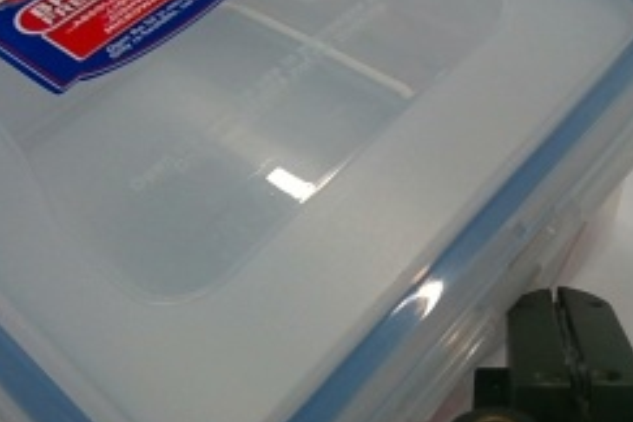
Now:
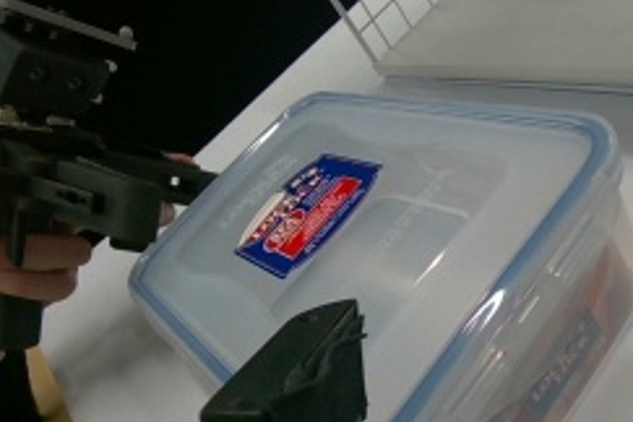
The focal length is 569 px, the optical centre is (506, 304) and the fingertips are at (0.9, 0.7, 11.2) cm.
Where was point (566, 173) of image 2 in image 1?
[595, 61]
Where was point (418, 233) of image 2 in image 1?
[316, 97]
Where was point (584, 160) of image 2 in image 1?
[627, 43]
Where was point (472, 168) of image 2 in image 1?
[428, 6]
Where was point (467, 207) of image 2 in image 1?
[409, 77]
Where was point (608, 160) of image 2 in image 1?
out of view
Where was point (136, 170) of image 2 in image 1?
out of view
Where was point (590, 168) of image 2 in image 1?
[632, 60]
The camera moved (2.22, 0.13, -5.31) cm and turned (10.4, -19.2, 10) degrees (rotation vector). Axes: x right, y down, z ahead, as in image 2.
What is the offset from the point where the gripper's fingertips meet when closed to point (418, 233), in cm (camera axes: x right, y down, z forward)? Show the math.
Match in image 1: (316, 97)
Lens distortion: small
Corrected for the turn = (316, 97) rotated by (-10.4, 19.2, -10) degrees = (496, 233)
Parallax in x = 496 − 418 = 78 px
Pixels from centre = 496 − 506 = -10 px
Depth = (focal length × move right − pixels from centre × move ahead) ÷ parallax = (569 × 2.22 − (-10) × (-5.31)) ÷ 78 = (1263.18 − 53.1) ÷ 78 = 1210.08 ÷ 78 = 15.5 cm
Right of the camera = (x − centre x) × depth ÷ focal length = (418 − 506) × 15.5 ÷ 569 = -2.4 cm
Down from the camera = (y − centre y) × depth ÷ focal length = (233 − 304) × 15.5 ÷ 569 = -1.9 cm
From the fingertips = (right, down, depth) − fingertips = (-2.4, -1.9, 15.5) − (0.9, 0.7, 11.2) = (-3.3, -2.6, 4.3) cm
Would closing now pinch that exact spot? no
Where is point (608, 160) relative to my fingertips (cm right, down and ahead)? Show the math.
Match in image 1: out of view, so can't triangulate
Depth by eye ≈ 15.2 cm
Right of the camera = (x − centre x) × depth ÷ focal length = (608 − 506) × 15.2 ÷ 569 = 2.7 cm
Down from the camera = (y − centre y) × depth ÷ focal length = (160 − 304) × 15.2 ÷ 569 = -3.8 cm
From the fingertips = (right, down, depth) − fingertips = (2.7, -3.8, 15.2) − (0.9, 0.7, 11.2) = (1.8, -4.5, 4.0) cm
Would closing now pinch that exact spot? no
